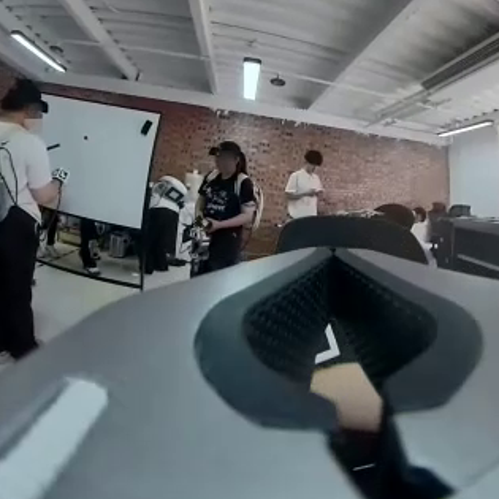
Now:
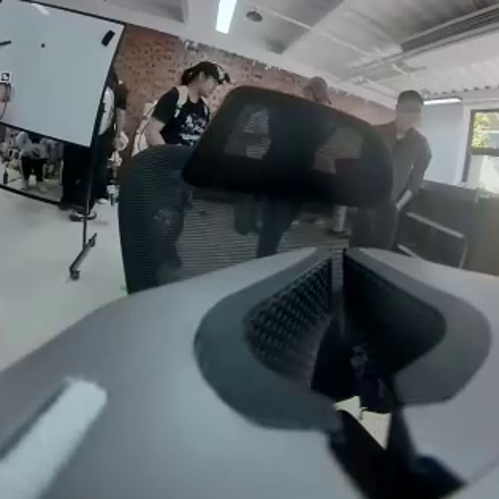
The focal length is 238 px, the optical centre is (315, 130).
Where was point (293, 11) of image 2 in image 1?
[314, 71]
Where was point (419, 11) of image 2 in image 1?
[433, 49]
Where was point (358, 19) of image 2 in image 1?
[376, 67]
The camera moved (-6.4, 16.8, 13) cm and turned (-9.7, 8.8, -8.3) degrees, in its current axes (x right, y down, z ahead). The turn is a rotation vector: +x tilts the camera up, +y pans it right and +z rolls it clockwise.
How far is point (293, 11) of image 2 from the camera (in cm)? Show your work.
In image 1: (314, 71)
Lens distortion: too large to triangulate
Depth by eye ≈ 326.5 cm
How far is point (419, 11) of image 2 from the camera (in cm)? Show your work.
In image 1: (433, 49)
Lens distortion: too large to triangulate
Depth by eye ≈ 272.0 cm
